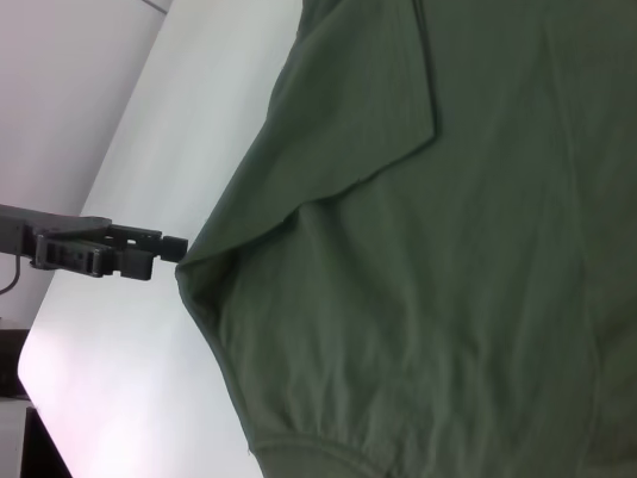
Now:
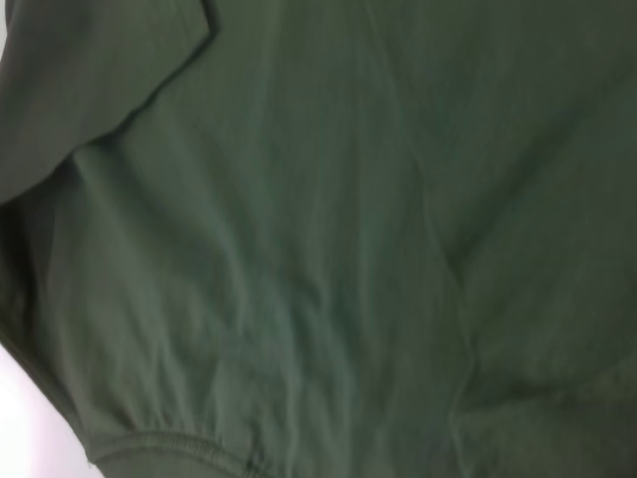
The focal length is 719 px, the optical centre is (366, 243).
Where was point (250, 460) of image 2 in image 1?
[389, 472]
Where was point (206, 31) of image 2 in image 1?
[431, 135]
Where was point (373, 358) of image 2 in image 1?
[514, 407]
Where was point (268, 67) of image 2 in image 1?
[475, 170]
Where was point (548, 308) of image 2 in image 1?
out of view
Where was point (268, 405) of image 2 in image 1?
[415, 430]
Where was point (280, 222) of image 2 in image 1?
[458, 287]
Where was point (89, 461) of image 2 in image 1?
[249, 449]
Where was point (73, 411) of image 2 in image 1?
[243, 406]
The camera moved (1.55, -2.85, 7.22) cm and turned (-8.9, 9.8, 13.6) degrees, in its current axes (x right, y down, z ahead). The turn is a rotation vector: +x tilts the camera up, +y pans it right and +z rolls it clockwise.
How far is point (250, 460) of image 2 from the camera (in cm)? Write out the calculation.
In image 1: (389, 472)
Lens distortion: small
Corrected for the turn = (389, 472) rotated by (8.9, -9.8, -13.6) degrees = (306, 358)
Disparity in y = 358 - 460 = -102 px
Pixels from centre = 358 - 243 = 115 px
Depth = (focal length * move down - pixels from centre * move ahead) / disparity = (719 * (-2.85) - 115 * 7.22) / (-102) = (-2049.15 - 830.3) / (-102) = -2879.45 / (-102) = 28.2 cm
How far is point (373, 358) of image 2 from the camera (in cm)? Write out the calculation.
In image 1: (514, 407)
Lens distortion: small
Corrected for the turn = (514, 407) rotated by (8.9, -9.8, -13.6) degrees = (408, 268)
Disparity in y = 268 - 358 = -90 px
Pixels from centre = 268 - 243 = 25 px
Depth = (focal length * move down - pixels from centre * move ahead) / disparity = (719 * (-2.85) - 25 * 7.22) / (-90) = (-2049.15 - 180.5) / (-90) = -2229.65 / (-90) = 24.8 cm
